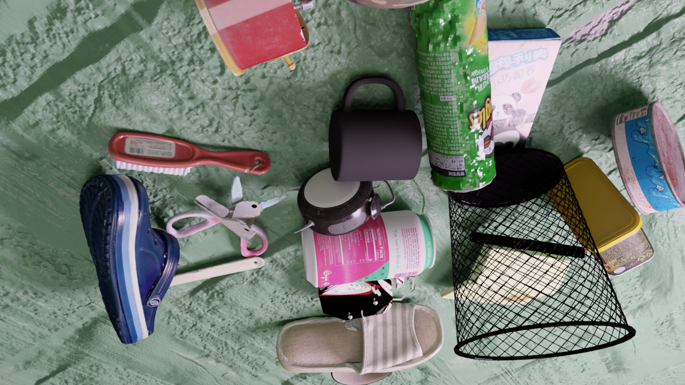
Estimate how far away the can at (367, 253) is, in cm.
65.0
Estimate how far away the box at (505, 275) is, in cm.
78.8
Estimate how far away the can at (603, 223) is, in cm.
65.4
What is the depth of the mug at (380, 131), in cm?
53.8
